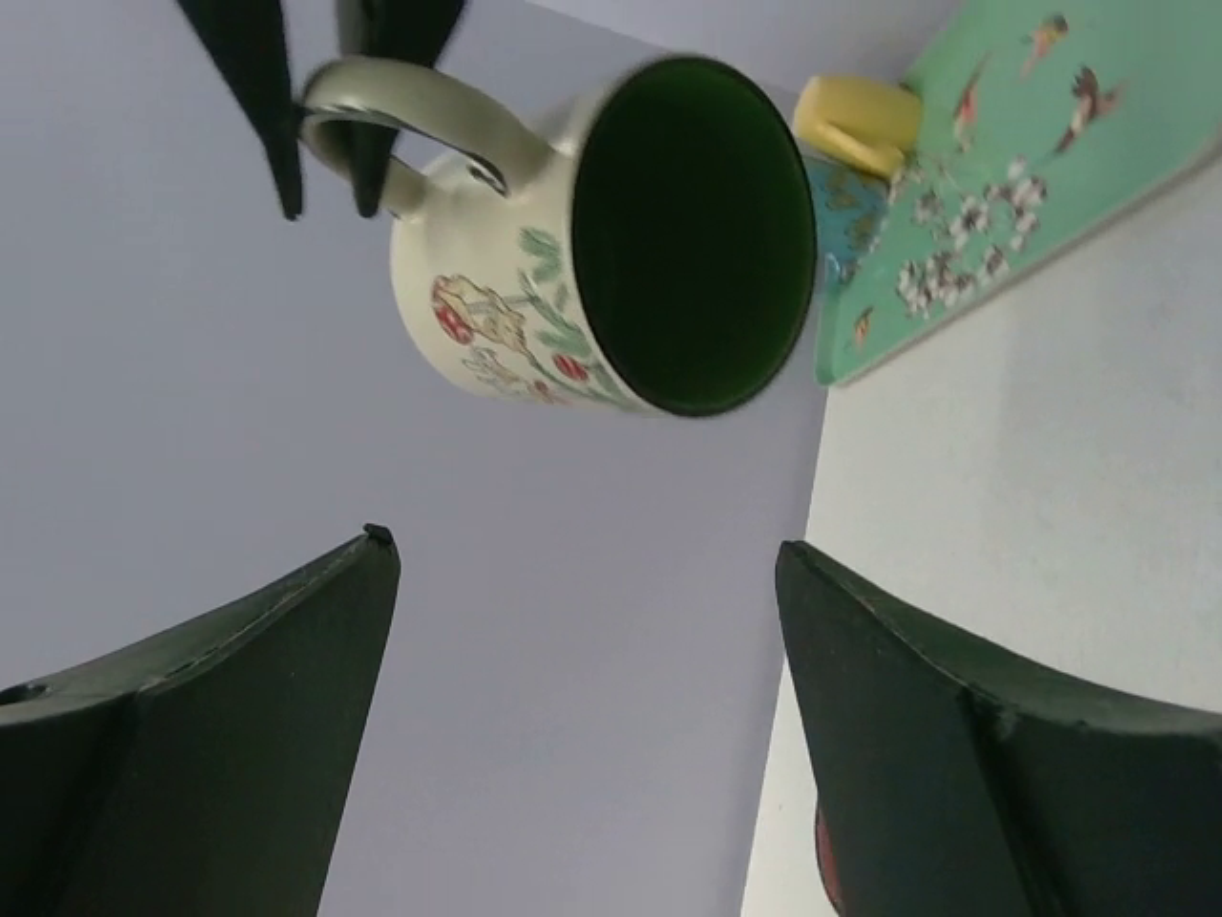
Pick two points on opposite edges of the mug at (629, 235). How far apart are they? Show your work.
Physical span ≈ 14.1 cm
Edges: (392, 237), (814, 235)
Span in pixels = √((814 - 392)² + (237 - 235)²) = 422 px
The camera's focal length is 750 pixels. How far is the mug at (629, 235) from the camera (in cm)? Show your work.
Distance = focal length · physical span / span in pixels = 750 · 14.1 / 422 = 25.1 cm
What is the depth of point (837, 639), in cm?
10.9
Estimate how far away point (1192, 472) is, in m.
0.356
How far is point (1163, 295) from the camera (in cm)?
39.8
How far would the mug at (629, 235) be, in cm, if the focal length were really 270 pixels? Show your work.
Distance = focal length · physical span / span in pixels = 270 · 14.1 / 422 = 9.0 cm
